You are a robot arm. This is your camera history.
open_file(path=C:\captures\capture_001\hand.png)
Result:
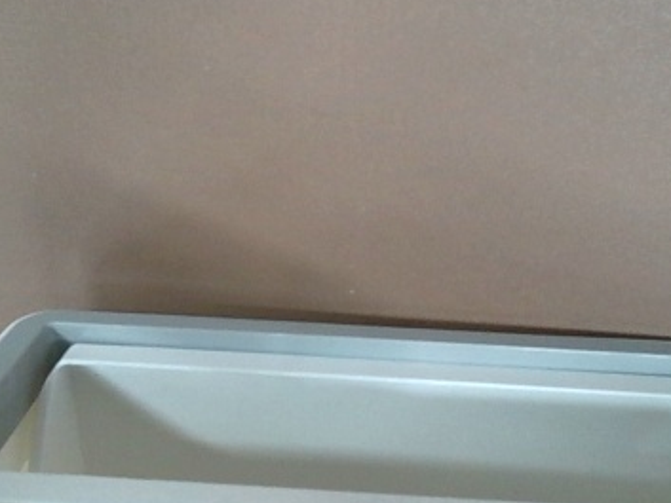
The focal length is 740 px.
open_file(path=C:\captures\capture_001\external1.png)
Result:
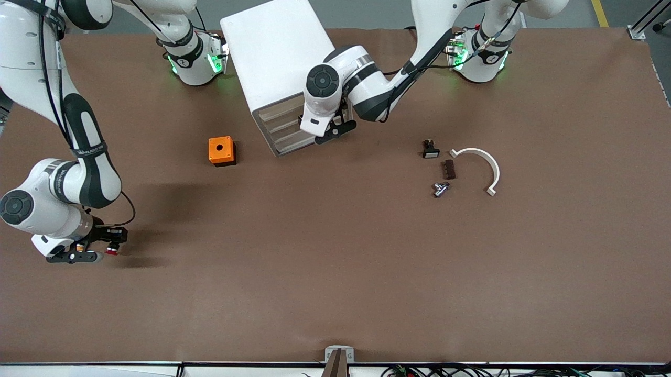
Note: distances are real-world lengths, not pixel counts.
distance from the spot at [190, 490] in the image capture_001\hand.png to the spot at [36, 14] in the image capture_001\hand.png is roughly 15.0 centimetres
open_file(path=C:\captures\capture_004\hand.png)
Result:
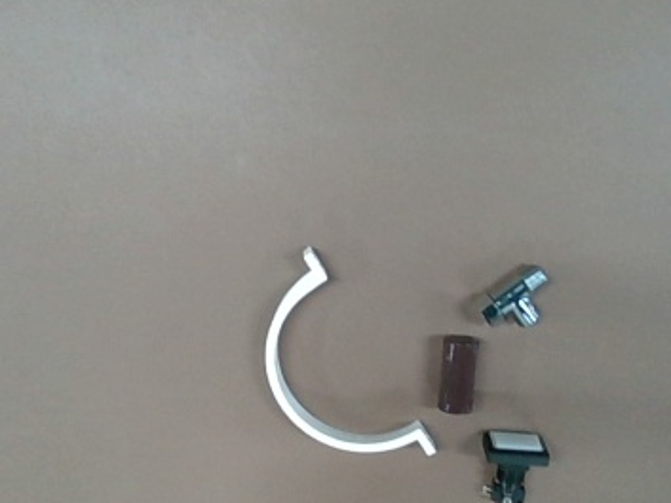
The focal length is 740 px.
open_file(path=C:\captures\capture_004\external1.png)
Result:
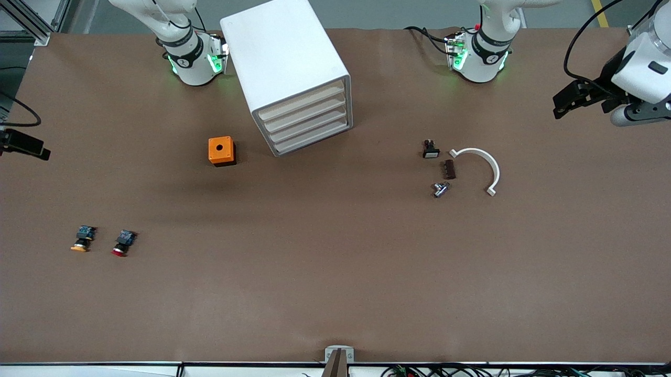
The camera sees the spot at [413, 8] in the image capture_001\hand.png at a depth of 22.0 centimetres.
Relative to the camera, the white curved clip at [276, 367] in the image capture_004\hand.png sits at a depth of 60.8 centimetres.
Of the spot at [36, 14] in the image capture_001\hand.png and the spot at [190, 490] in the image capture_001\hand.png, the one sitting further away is the spot at [36, 14] in the image capture_001\hand.png.
